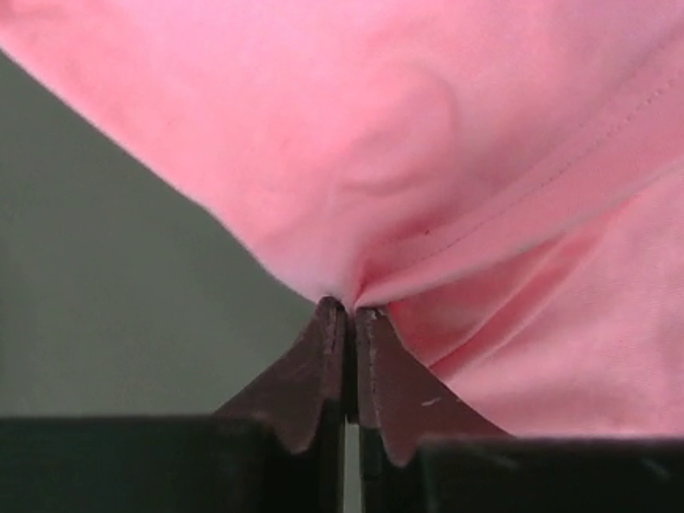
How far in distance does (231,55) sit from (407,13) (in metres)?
0.050

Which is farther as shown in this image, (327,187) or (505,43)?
(327,187)

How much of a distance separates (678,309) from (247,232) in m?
0.113

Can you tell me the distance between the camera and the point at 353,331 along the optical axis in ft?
0.390

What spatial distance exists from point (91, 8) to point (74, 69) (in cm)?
1.8

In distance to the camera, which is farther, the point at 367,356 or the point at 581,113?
the point at 581,113

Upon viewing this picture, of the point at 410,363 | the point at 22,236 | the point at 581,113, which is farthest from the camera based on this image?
the point at 22,236

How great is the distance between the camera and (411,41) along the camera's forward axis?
14.3 centimetres

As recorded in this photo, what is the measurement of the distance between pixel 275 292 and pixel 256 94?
6.8 cm

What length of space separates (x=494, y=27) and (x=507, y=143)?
0.087 ft

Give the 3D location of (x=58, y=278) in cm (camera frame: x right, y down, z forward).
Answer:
(-11.9, 0.9, 25.8)

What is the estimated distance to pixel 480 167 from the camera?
0.483 ft

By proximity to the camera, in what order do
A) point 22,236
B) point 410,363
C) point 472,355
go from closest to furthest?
1. point 410,363
2. point 472,355
3. point 22,236

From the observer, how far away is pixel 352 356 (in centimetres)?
10.6

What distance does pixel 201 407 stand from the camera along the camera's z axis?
0.785 ft

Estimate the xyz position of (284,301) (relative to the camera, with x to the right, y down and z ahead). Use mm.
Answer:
(-19, 15, 203)

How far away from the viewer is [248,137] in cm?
16.9

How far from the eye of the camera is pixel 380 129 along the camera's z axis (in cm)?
15.3

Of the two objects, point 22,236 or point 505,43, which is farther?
point 22,236

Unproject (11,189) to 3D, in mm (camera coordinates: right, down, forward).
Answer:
(-138, -28, 255)

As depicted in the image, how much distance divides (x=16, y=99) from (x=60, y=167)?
3.2cm

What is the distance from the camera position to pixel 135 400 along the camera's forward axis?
0.258 metres

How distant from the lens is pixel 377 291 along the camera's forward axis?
0.481ft
